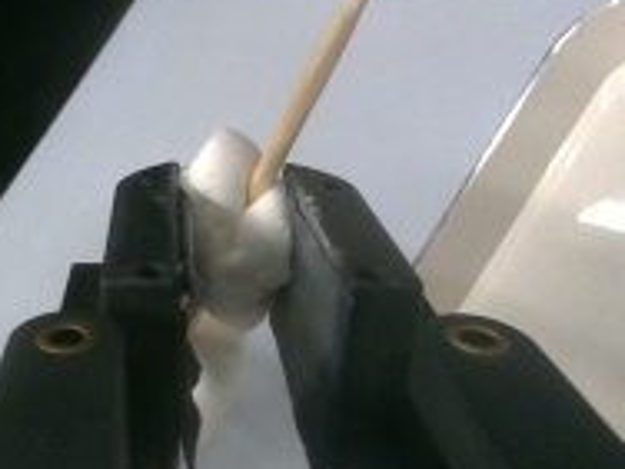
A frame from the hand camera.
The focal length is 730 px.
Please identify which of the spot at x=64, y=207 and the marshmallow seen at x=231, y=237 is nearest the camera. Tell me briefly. Looks like the marshmallow seen at x=231, y=237.
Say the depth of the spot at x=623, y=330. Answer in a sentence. Its depth is about 0.194 m.
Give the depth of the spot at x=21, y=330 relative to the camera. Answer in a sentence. I'd estimate 0.068 m.
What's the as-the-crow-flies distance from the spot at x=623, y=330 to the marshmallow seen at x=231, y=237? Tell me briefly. Approximately 0.129 m.
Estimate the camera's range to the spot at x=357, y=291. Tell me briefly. 0.076 m or so.
